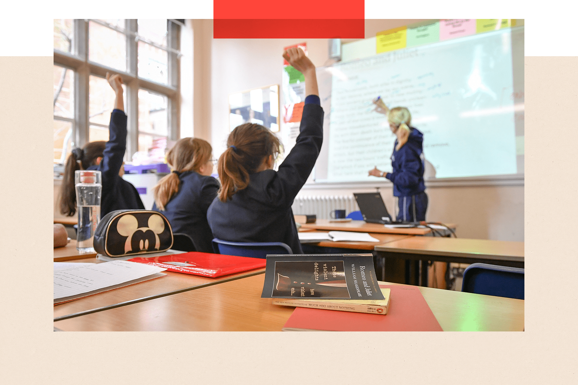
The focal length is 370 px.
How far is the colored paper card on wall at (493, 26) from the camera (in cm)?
349.2
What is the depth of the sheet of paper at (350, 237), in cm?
162.7
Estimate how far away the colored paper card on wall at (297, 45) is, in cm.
468.0
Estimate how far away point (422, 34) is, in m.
3.883
